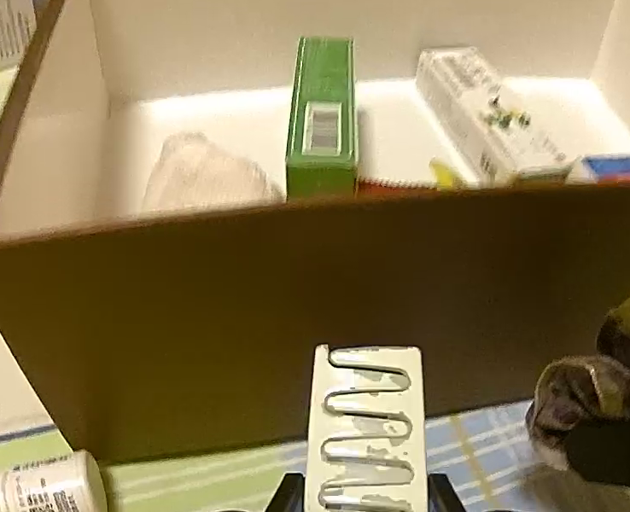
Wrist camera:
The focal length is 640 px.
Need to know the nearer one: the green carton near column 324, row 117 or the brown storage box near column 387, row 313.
the brown storage box
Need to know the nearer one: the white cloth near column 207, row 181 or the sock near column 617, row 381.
the sock
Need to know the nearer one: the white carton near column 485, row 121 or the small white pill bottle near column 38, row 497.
the small white pill bottle
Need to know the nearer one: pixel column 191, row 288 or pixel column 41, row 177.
pixel column 191, row 288
